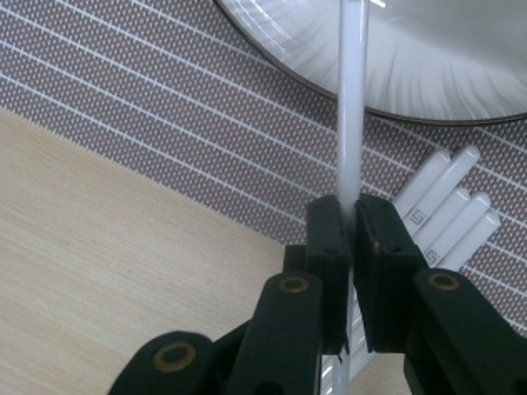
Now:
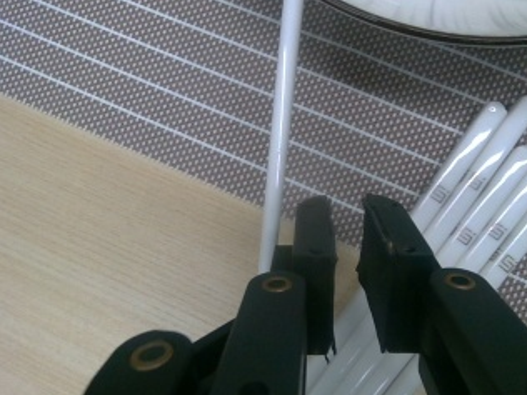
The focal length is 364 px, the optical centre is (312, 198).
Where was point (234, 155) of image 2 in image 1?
[218, 179]
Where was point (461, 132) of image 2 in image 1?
[412, 170]
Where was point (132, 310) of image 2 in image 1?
[137, 299]
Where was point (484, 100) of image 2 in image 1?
[435, 143]
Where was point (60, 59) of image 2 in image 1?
[59, 82]
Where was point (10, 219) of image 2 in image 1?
[29, 221]
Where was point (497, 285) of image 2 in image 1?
hidden
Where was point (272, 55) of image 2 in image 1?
[251, 91]
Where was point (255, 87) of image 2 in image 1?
[236, 119]
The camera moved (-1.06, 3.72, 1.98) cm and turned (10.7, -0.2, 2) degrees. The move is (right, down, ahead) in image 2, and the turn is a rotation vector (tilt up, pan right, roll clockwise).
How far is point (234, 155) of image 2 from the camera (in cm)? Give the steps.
Same point in image 1: (218, 179)
Lens distortion: small
With the camera's turn undone = (218, 179) rotated by (-10.7, 0.2, -2) degrees = (219, 251)
Shift in y = 251 − 155 = 96 px
Pixels from centre = 251 − 198 = 53 px
Depth = (focal length × move down − pixels from centre × move ahead) ÷ shift = (364 × 3.72 − 53 × 1.98) ÷ 96 = (1354.08 − 104.94) ÷ 96 = 1249.14 ÷ 96 = 13.0 cm
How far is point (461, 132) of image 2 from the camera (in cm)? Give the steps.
Same point in image 1: (412, 170)
Lens distortion: small
With the camera's turn undone = (412, 170) rotated by (-10.7, 0.2, -2) degrees = (414, 235)
Shift in y = 235 − 132 = 103 px
Pixels from centre = 235 − 198 = 37 px
Depth = (focal length × move down − pixels from centre × move ahead) ÷ shift = (364 × 3.72 − 37 × 1.98) ÷ 103 = (1354.08 − 73.26) ÷ 103 = 1280.82 ÷ 103 = 12.4 cm
